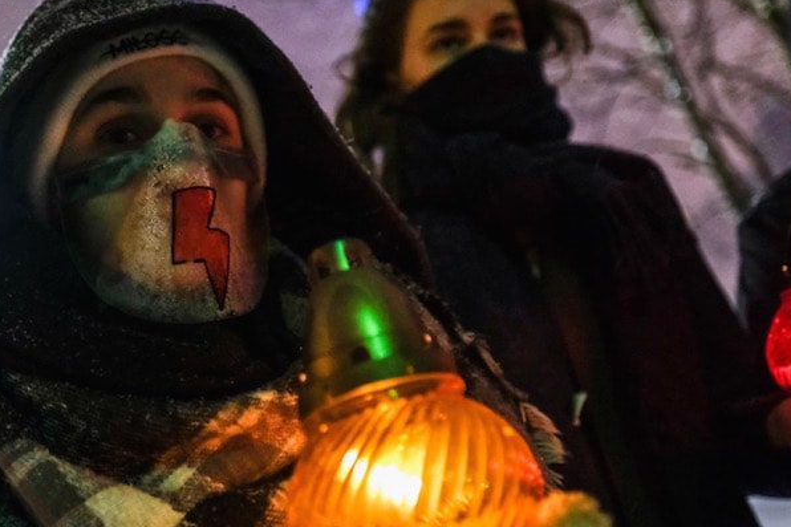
the orange glass candle lantern at pixel column 396, row 437 depth (from camera) = 446 mm
the green plastic lantern cap at pixel column 360, row 327 depth (from camera) = 467 mm
pixel column 155, row 235 depth (from camera) = 748 mm
the face mask at pixel column 169, row 227 depth (from camera) = 750 mm
pixel column 693, row 396 depth (from camera) = 984 mm
